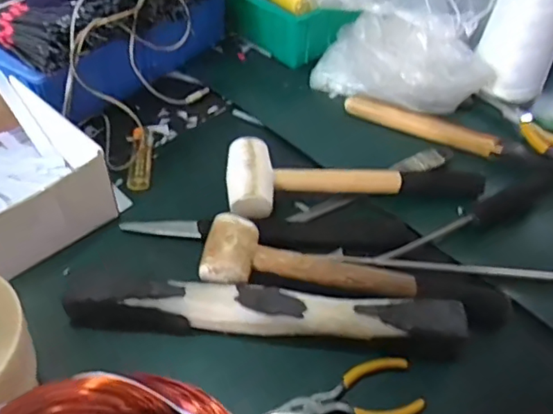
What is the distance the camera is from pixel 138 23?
0.593 metres

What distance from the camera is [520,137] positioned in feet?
2.064

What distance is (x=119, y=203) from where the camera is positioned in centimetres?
54.4

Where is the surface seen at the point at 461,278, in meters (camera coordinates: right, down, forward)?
(0.162, 0.063, 0.483)

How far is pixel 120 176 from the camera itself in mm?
574

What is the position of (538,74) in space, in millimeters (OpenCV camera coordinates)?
(336, -170, 704)

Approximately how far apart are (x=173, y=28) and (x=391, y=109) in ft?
0.864

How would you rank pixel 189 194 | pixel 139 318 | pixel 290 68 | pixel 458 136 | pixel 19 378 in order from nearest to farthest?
pixel 19 378 < pixel 139 318 < pixel 189 194 < pixel 458 136 < pixel 290 68

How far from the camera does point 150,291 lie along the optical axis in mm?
439

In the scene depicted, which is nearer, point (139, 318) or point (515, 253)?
point (139, 318)

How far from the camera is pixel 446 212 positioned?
0.549 metres

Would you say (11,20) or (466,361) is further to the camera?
(11,20)

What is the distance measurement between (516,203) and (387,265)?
0.161m

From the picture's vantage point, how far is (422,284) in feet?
1.525

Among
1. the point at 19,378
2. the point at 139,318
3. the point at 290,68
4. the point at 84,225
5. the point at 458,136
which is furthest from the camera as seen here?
the point at 290,68

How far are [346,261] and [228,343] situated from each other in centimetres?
12.5

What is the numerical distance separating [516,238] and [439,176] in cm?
9.9

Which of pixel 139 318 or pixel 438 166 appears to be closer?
pixel 139 318

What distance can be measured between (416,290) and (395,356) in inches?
2.29

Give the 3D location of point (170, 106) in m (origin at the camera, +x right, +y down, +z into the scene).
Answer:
(-0.128, -0.121, 0.664)

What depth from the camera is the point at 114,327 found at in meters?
0.447

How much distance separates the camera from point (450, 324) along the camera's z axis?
1.407 feet

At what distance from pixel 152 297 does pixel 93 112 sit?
288mm
